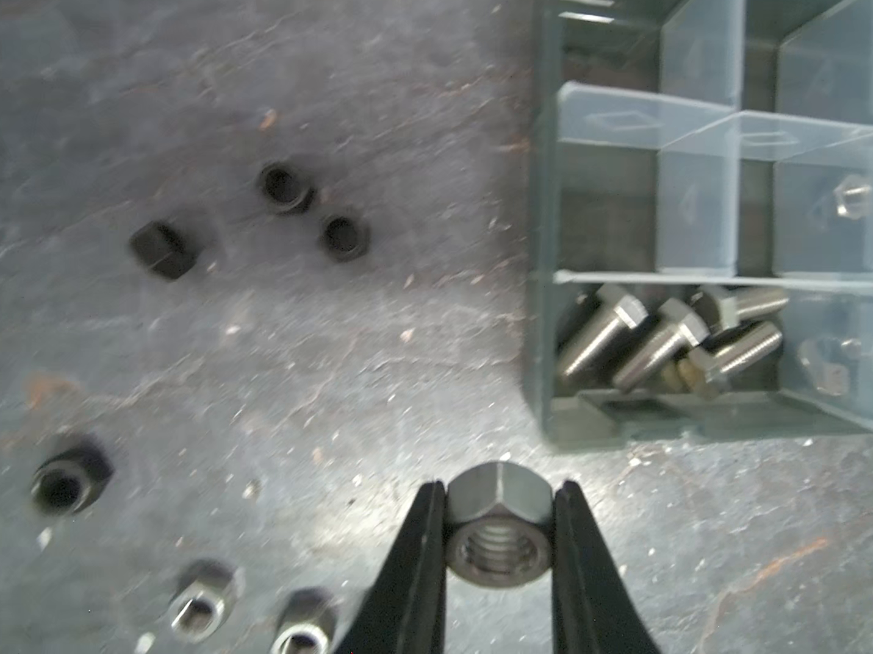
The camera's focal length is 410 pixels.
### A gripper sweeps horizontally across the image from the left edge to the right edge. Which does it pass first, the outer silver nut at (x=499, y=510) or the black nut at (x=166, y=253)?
the black nut

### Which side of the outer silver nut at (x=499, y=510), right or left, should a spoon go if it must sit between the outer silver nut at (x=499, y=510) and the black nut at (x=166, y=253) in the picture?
left

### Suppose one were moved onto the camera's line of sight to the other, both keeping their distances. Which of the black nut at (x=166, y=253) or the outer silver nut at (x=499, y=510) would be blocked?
the black nut

